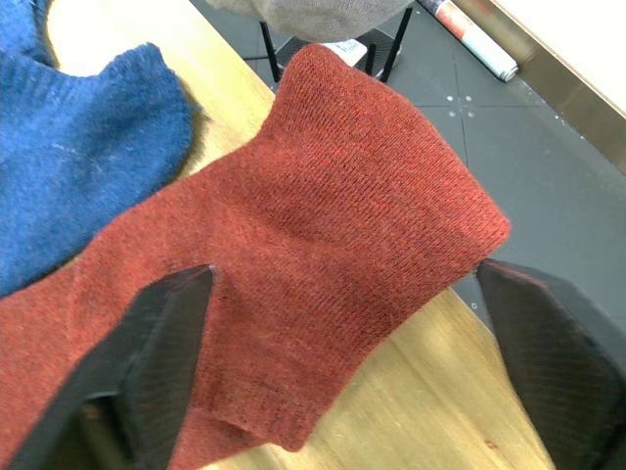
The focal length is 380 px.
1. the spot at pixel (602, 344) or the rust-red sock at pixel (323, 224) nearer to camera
The spot at pixel (602, 344) sits closer.
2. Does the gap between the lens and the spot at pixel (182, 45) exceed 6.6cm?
Yep.
